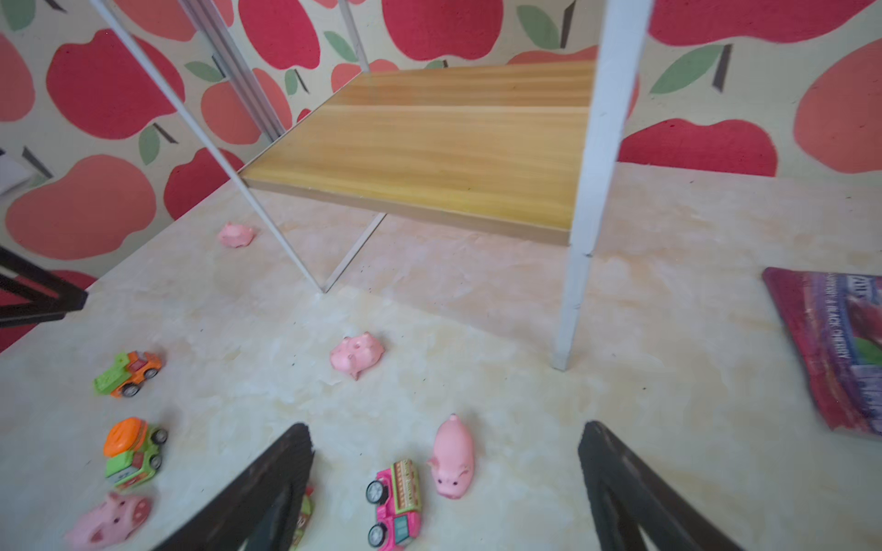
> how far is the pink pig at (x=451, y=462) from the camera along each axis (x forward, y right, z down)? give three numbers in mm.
(225, 5, 137)
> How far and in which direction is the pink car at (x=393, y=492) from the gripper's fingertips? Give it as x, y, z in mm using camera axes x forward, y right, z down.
(124, -36, 103)
